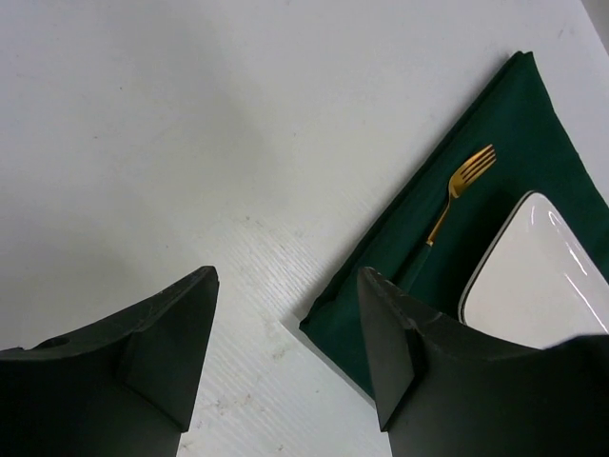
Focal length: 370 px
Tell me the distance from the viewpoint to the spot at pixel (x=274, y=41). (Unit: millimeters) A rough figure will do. 259
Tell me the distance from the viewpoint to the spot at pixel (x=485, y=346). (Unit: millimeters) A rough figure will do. 70
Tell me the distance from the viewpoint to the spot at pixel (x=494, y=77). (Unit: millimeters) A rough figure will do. 344
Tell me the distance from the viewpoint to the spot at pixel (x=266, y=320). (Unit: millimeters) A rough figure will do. 248
